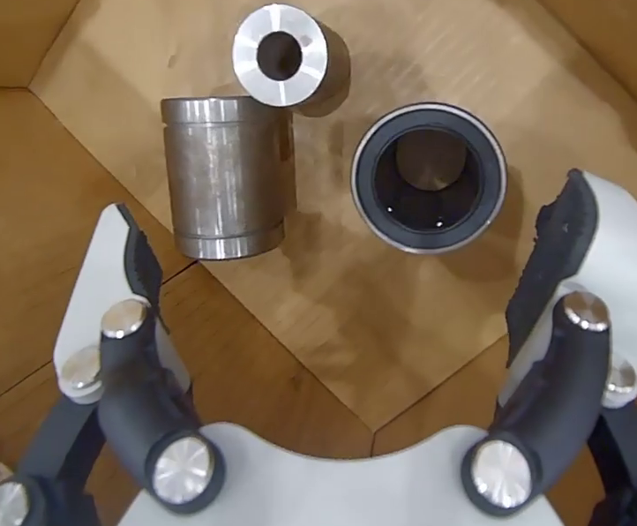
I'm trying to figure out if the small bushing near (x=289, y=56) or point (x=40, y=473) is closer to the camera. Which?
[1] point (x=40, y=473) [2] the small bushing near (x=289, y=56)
1
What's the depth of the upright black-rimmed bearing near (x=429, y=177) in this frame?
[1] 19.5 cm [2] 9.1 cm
1
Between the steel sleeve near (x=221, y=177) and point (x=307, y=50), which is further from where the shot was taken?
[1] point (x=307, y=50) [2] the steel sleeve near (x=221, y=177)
2
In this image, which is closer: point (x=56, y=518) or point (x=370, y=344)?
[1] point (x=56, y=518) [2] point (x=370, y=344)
1
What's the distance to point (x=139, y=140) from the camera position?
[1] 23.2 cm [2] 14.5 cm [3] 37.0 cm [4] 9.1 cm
1
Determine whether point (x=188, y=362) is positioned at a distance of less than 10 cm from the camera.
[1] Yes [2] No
2
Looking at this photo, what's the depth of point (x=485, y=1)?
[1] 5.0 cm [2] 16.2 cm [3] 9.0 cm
2
